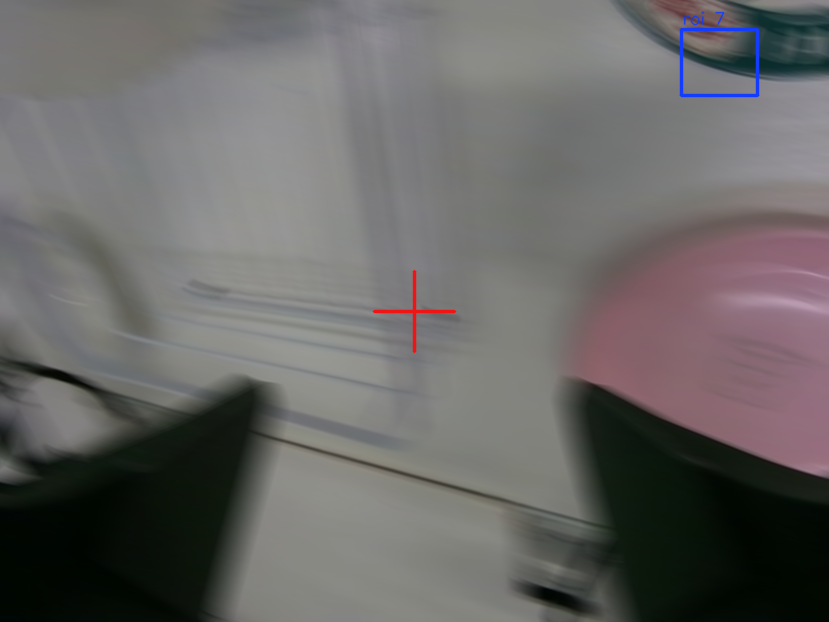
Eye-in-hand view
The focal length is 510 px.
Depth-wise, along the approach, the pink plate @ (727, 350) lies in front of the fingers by 8.9 cm.
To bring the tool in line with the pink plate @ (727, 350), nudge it right.
